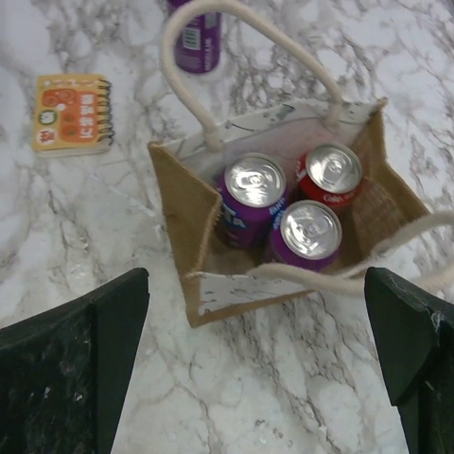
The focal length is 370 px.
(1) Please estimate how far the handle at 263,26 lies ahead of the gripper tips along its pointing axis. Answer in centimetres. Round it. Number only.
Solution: 21
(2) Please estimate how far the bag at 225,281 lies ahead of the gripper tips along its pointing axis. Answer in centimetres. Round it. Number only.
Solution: 6
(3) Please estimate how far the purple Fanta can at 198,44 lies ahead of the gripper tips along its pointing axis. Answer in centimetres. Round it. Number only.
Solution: 37
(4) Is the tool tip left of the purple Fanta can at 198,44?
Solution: no
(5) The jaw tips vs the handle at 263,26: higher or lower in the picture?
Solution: lower
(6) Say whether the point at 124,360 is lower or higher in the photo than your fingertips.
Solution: lower
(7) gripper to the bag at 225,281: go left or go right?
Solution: left
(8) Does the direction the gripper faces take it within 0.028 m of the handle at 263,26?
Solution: yes
